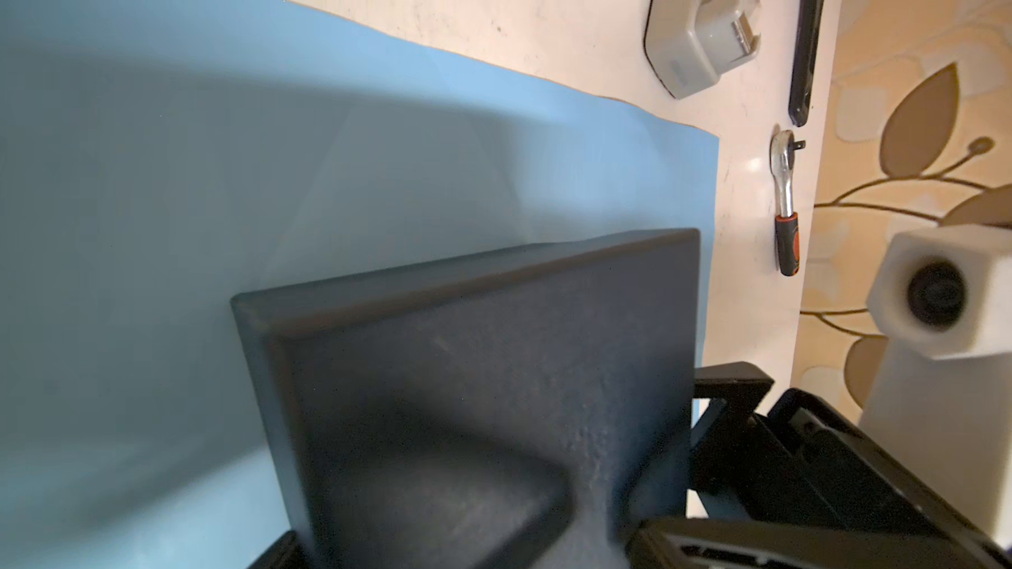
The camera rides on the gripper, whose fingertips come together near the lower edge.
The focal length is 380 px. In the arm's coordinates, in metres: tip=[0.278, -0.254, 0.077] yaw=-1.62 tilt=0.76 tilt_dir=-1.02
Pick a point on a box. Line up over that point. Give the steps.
Box: at (492, 410)
Going straight down, the gripper lands at: (472, 556)
Gap right in the image ≈ -0.003 m
Gap up in the image ≈ 0.037 m
Image right, in the arm's axes = (cos(yaw), sin(yaw)) = (cos(-1.62), sin(-1.62)) = (-0.049, -0.999)
Image up, in the arm's axes = (-sin(yaw), cos(yaw)) = (0.999, -0.049)
Move = gap right × image right + gap up × image up = -0.003 × (-0.049, -0.999) + 0.037 × (0.999, -0.049) = (0.037, 0.001) m
Target = tip + move = (0.278, -0.254) + (0.037, 0.001) = (0.315, -0.253) m
Distance to move = √(0.037² + 0.001²) = 0.037 m
Lined up to begin with (within 0.02 m)? 0.037 ≥ 0.02, so no
